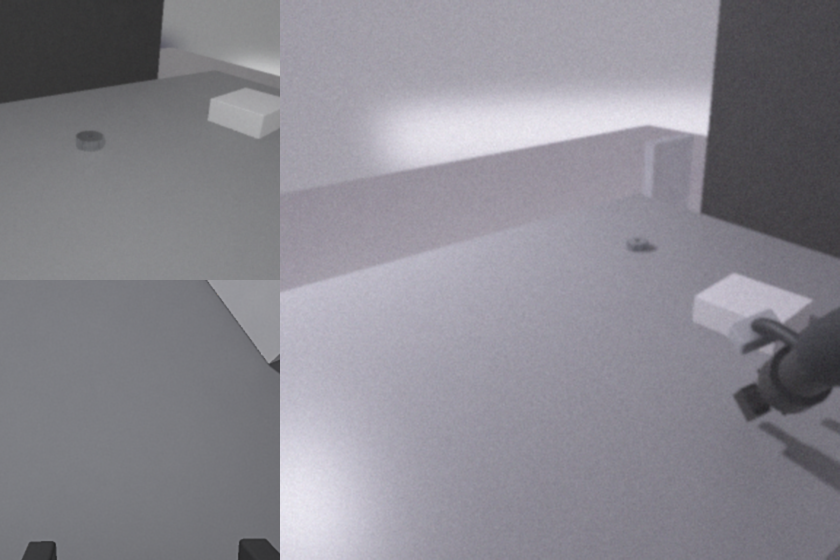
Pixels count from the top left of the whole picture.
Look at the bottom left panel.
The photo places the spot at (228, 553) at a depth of 13.0 cm.
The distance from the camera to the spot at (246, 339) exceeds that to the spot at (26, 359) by 4.9 cm.
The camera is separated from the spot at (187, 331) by 17.6 cm.
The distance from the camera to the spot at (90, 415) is 13.7 cm.
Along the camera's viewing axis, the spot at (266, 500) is 14.7 cm out.
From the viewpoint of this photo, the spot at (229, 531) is 13.4 cm away.
